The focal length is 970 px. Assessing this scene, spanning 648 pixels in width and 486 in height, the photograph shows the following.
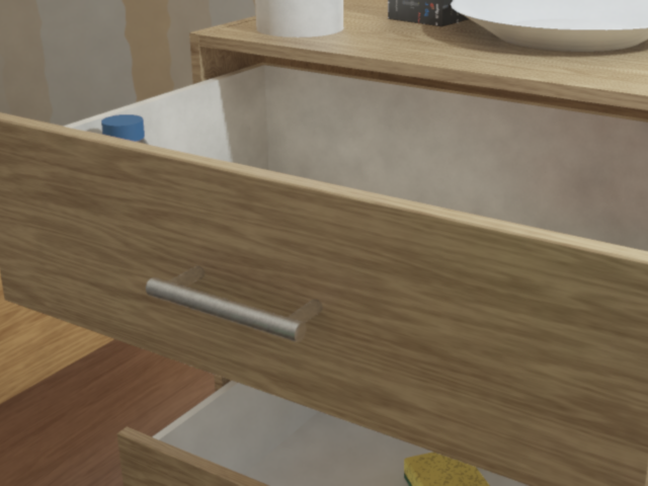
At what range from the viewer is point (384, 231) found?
19.49 inches

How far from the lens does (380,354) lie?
0.525m

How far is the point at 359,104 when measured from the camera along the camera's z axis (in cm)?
84.4

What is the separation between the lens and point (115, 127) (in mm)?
695

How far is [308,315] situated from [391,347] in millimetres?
48

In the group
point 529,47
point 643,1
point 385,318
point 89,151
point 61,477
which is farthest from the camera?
point 61,477

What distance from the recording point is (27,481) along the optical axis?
1.273m

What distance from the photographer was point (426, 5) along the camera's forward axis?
85.1cm

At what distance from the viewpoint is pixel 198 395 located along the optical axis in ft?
4.769

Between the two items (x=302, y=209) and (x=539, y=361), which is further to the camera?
(x=302, y=209)

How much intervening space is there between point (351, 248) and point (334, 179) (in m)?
0.382

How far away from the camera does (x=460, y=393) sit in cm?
50.3

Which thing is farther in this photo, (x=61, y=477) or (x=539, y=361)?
(x=61, y=477)

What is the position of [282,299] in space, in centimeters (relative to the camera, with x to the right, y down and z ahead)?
(-2.3, 3.2, 55.2)

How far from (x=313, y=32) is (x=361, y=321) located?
364 mm

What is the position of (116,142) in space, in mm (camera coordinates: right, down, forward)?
(-125, -61, 591)

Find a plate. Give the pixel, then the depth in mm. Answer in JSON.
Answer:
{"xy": [575, 18], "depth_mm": 855}

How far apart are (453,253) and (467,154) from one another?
13.35 inches
